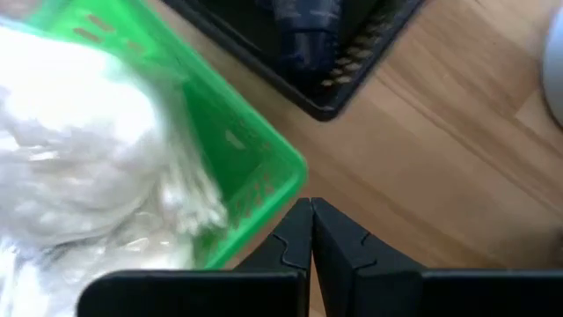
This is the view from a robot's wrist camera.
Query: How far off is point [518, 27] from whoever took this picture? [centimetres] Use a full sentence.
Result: Seen from the camera, point [518, 27] lies at a depth of 16.3 centimetres.
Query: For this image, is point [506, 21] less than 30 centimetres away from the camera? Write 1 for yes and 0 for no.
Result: 1
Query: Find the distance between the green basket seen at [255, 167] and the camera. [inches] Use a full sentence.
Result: From the lens, the green basket seen at [255, 167] is about 5.7 inches away.
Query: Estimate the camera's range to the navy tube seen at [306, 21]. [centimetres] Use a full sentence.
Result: Seen from the camera, the navy tube seen at [306, 21] lies at a depth of 13.0 centimetres.
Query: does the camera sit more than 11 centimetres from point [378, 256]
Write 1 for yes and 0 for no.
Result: 0
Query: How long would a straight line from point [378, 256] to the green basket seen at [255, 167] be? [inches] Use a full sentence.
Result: The distance of point [378, 256] from the green basket seen at [255, 167] is about 3.6 inches.
